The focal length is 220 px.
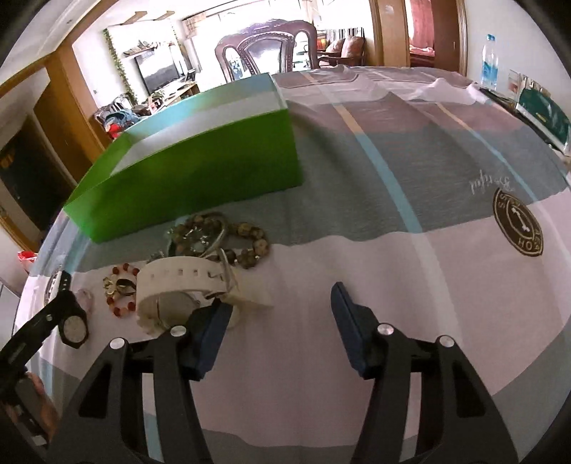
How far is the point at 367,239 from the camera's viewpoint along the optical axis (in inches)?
5.68

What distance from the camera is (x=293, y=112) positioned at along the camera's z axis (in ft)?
0.929

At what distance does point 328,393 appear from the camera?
9.1 cm

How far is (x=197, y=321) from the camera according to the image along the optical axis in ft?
0.274

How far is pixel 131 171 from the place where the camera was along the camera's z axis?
15.0 centimetres

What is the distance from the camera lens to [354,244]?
5.67 inches

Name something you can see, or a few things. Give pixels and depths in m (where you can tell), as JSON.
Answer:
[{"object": "water bottle", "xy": [489, 71]}, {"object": "white watch", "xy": [186, 289]}, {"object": "dark wooden chair", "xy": [264, 50], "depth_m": 0.694}, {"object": "green packet", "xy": [542, 114]}, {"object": "brown bead bracelet", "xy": [250, 243]}, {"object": "red bead bracelet", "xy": [120, 289]}]

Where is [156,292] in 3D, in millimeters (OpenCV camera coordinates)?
(-58, 27, 87)

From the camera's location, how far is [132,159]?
0.312 metres

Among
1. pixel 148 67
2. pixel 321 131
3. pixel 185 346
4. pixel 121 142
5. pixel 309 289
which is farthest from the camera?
pixel 148 67

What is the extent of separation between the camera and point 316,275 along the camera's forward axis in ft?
0.448

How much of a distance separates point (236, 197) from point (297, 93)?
318 millimetres

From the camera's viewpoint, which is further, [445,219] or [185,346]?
[445,219]

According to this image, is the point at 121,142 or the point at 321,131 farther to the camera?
the point at 121,142

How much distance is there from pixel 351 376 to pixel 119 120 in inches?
131.97

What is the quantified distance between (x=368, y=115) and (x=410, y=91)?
19.2cm

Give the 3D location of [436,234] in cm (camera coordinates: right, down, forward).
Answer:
(11.3, 0.1, 13.3)

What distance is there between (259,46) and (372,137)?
0.838 metres
